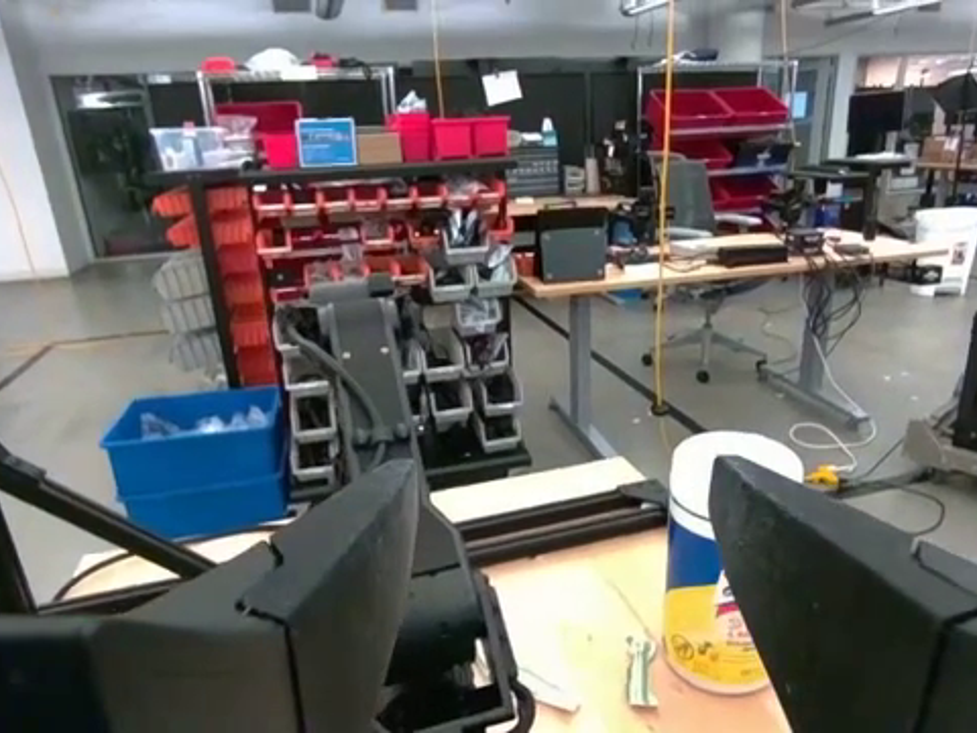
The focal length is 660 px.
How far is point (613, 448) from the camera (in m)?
2.698
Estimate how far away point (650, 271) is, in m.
2.444
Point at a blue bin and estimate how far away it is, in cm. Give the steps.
Location: (184, 461)
Edge pixels: (107, 451), (277, 431)
Apparent size = √((277 − 107)² + (451 − 431)²) = 171 px
True size ≈ 53.1 cm
Distance = focal length × true size ÷ apparent size = 660 × 53.1 ÷ 171 = 204.9 cm
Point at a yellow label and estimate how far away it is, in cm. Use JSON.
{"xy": [709, 642], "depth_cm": 56.3}
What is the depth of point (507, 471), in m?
2.457
